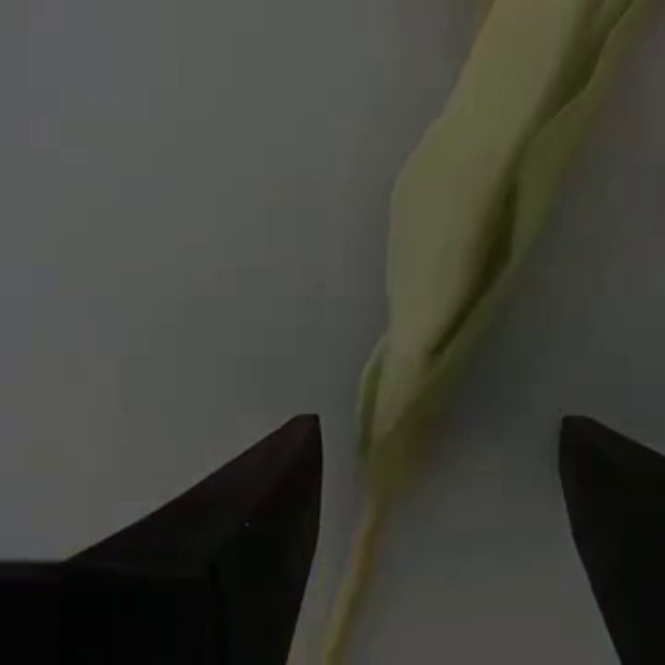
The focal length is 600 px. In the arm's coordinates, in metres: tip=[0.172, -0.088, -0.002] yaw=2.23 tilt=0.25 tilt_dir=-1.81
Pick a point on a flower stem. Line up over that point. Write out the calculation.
Flower stem: at (477, 204)
Going straight down, the gripper lands at: (449, 424)
Offset right in the picture ≈ 0.005 m
Offset up in the picture ≈ 0.042 m
Picture right, in the arm's axes = (cos(yaw), sin(yaw)) = (cos(2.23), sin(2.23)) = (-0.612, 0.790)
Picture up, in the arm's axes = (-sin(yaw), cos(yaw)) = (-0.790, -0.612)
Move = offset right * picture right + offset up * picture up = 0.005 * (-0.612, 0.790) + 0.042 * (-0.790, -0.612) = (-0.036, -0.022) m
Target = tip + move = (0.172, -0.088) + (-0.036, -0.022) = (0.136, -0.110) m
Length of the move = sqrt((-0.036)^2 + (-0.022)^2) = 0.042 m
Lined up to begin with (within 0.02 m)? 0.042 >= 0.02, so no
